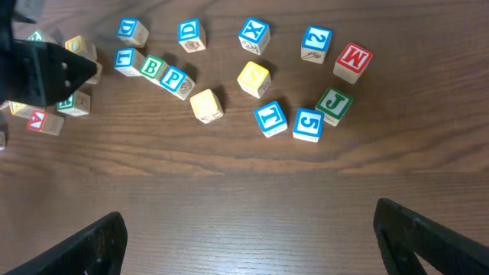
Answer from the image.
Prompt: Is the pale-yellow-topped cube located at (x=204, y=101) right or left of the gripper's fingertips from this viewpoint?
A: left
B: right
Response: A

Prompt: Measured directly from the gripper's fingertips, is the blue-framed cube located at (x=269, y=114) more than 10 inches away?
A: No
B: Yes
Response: A

